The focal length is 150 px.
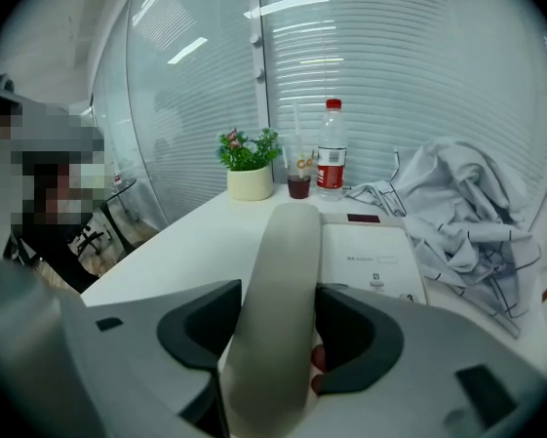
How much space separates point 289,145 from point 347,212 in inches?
7.61

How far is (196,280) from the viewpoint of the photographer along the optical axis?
0.608 ft

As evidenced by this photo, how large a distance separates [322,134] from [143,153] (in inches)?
49.04

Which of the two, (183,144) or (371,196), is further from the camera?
(183,144)

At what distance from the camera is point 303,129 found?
1.171ft

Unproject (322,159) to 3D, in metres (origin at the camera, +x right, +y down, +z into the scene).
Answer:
(0.105, -0.128, 0.293)

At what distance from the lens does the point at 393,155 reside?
28.7cm

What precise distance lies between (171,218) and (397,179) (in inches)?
56.65

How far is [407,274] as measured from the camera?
0.102m

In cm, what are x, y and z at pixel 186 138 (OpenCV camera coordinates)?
(-40.0, -36.5, 56.1)

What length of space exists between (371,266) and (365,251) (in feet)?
0.055

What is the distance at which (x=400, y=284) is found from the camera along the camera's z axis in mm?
98

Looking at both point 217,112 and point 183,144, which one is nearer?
point 217,112

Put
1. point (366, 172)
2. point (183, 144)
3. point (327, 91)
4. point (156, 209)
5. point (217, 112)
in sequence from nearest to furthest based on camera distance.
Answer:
point (327, 91)
point (366, 172)
point (217, 112)
point (183, 144)
point (156, 209)

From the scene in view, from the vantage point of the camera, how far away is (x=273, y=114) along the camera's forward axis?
364 millimetres

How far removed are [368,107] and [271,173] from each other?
29.5cm

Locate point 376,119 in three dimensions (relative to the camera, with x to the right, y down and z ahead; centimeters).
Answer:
(24.9, -23.7, 26.4)

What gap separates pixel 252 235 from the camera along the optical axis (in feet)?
0.850

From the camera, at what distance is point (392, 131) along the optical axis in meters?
0.260

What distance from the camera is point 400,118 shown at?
235mm

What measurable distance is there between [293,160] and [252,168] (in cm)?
10.5

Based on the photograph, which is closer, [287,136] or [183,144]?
[287,136]

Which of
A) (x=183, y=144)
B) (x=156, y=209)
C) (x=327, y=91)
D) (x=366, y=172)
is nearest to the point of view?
(x=327, y=91)
